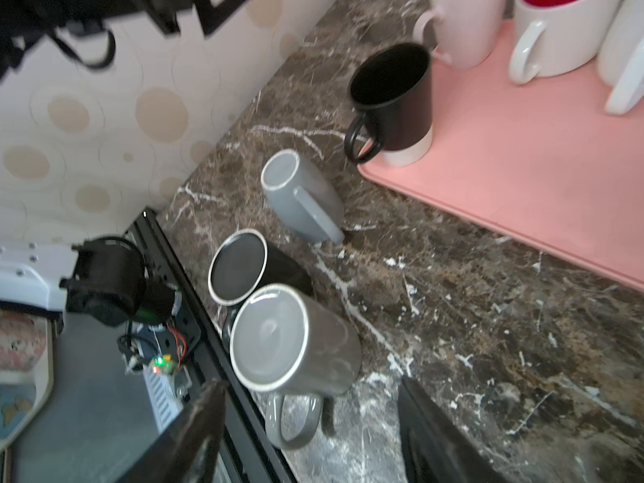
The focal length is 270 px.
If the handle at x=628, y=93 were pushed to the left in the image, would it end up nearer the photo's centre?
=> yes
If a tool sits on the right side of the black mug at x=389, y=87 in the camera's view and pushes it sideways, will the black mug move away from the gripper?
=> no
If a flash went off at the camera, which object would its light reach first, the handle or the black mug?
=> the handle
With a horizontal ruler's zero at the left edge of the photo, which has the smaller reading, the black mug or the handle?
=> the black mug
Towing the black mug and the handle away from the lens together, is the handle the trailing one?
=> yes
